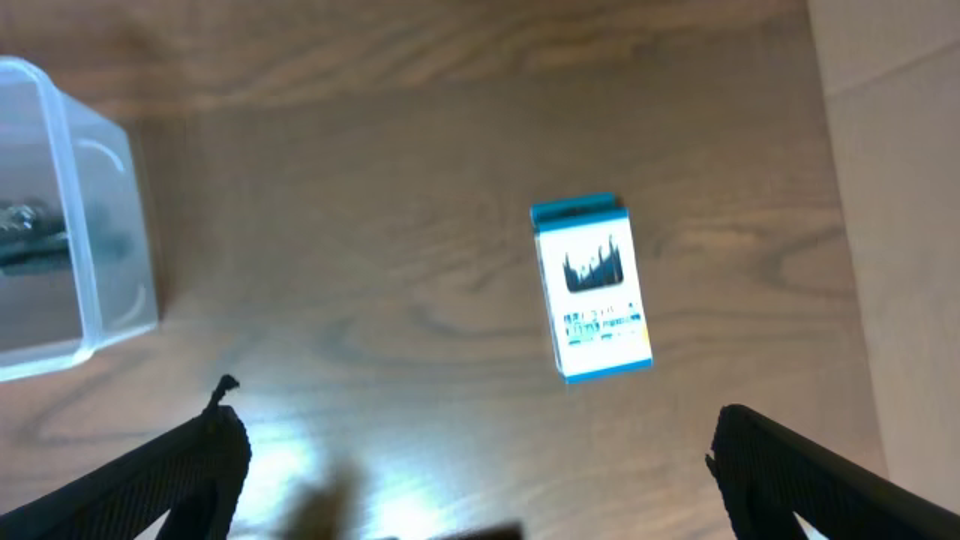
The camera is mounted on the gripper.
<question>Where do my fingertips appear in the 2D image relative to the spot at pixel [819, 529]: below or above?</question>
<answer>Above.</answer>
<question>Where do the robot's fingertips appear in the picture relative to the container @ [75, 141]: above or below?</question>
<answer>Below.</answer>
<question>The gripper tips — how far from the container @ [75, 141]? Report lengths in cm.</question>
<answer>34.2 cm.</answer>
